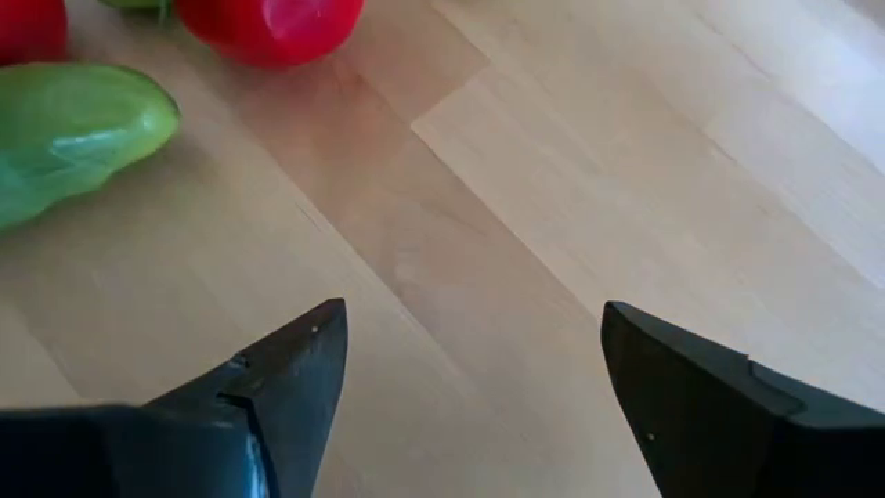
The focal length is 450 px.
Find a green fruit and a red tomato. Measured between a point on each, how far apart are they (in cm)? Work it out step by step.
Green fruit: pixel (87, 112), depth: about 13.2 cm
Red tomato: pixel (271, 33), depth: about 14.4 cm
Offset in the image plane: about 5.7 cm
Depth offset = 14.4 - 13.2 = 1.2 cm
Total distance = sqrt(offset in the image plane^2 + depth offset^2) = sqrt(5.7^2 + 1.2^2) = 5.8 cm
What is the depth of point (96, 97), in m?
0.133
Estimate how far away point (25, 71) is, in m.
0.131
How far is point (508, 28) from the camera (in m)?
0.195
